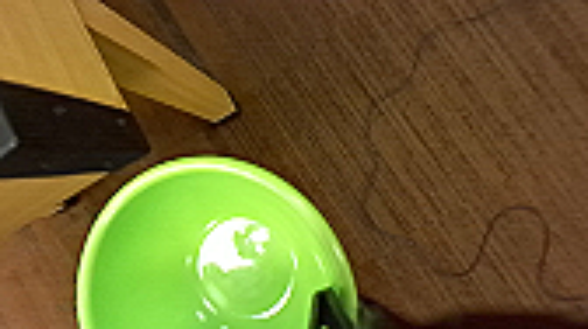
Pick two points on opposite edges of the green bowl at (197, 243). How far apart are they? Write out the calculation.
Actual size ≈ 14.7 cm
Opposite edges: (85, 243), (337, 243)
Size in pixels = 337 - 85 = 252 px
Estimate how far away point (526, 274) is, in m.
0.843
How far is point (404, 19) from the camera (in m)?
0.865
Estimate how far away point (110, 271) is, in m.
0.187
